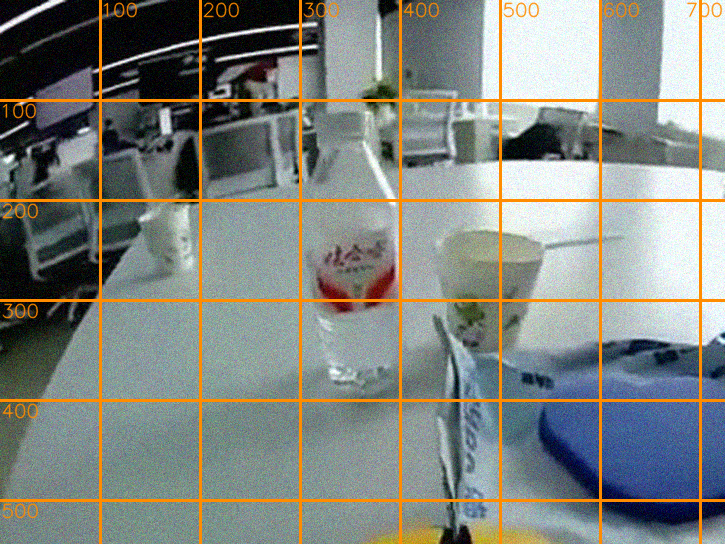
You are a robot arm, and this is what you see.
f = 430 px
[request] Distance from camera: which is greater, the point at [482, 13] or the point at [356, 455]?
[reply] The point at [482, 13]
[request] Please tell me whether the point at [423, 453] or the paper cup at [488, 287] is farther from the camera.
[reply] The paper cup at [488, 287]
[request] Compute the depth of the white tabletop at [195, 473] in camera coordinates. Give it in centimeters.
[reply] About 22.3 cm
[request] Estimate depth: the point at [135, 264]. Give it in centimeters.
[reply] About 60.4 cm
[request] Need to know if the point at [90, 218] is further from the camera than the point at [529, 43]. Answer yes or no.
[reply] No
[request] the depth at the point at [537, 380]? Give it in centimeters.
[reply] About 17.1 cm
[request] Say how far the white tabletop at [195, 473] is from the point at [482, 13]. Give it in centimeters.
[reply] About 478.4 cm
